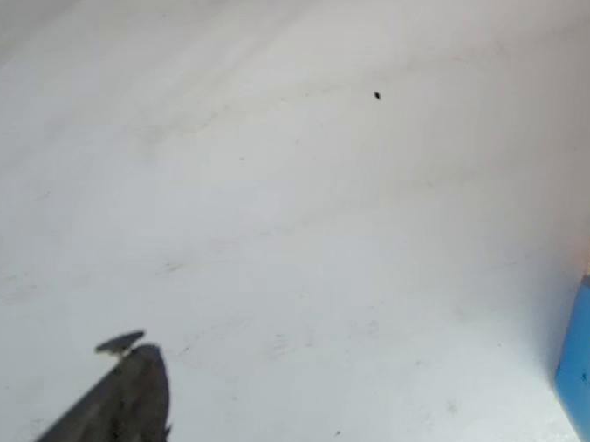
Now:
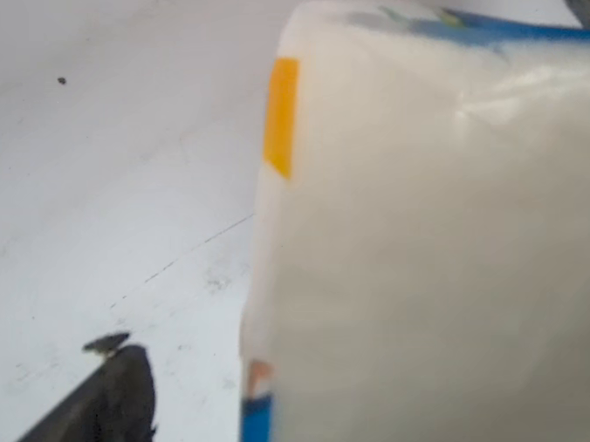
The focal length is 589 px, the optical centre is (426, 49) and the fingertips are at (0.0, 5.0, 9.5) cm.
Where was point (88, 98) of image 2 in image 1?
[396, 114]
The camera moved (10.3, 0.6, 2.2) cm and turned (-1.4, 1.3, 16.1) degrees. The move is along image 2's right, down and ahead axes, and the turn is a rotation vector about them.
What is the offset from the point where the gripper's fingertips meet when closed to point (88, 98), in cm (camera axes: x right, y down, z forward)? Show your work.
Match in image 1: (396, 114)
Lens distortion: small
Without the rotation = (396, 114) rotated by (1.4, -1.3, -16.1) degrees = (400, 107)
Disparity in x = 400 - 88 = 312 px
Pixels from centre = 400 - 426 = -26 px
Depth = (focal length × move right - pixels from centre × move ahead) / disparity = (589 × 10.3 - (-26) × 2.2) / 312 = (6066.7 - (-57.2)) / 312 = 6123.9 / 312 = 19.6 cm
Right of the camera = (x - centre x) × depth / focal length = (88 - 426) × 19.6 / 589 = -11.2 cm
Down from the camera = (y - centre y) × depth / focal length = (98 - 49) × 19.6 / 589 = 1.6 cm
Offset = (right, down, depth) - fingertips = (-11.2, 1.6, 19.6) - (0.0, 5.0, 9.5) = (-11.2, -3.4, 10.1) cm
Between the fingers? no
